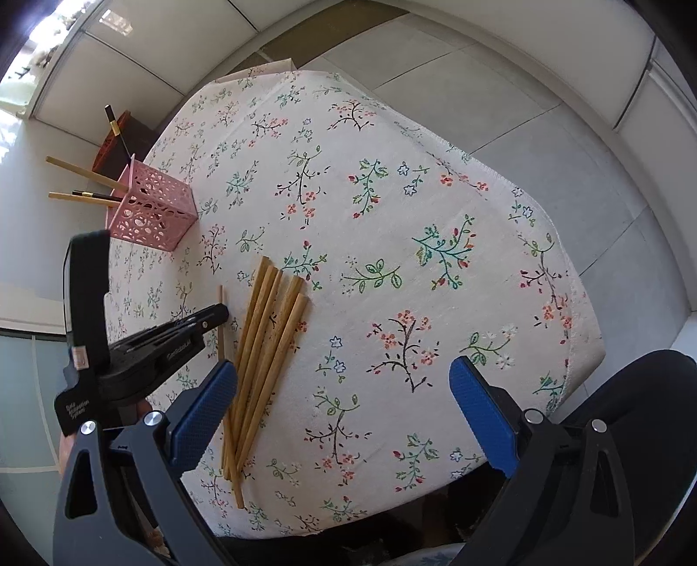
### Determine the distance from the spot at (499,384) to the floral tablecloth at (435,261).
9.7 centimeters.

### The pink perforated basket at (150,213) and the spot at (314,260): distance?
20.0 centimeters.

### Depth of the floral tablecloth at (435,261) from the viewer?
17.9 centimeters.

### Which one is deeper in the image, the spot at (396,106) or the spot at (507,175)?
The spot at (396,106).

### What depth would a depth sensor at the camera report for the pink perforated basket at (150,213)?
23.2 centimeters.

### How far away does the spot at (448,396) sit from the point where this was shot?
16.3 centimeters.

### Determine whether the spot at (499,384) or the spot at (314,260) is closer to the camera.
The spot at (499,384).

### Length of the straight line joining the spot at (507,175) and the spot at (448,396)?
43.3 centimeters.

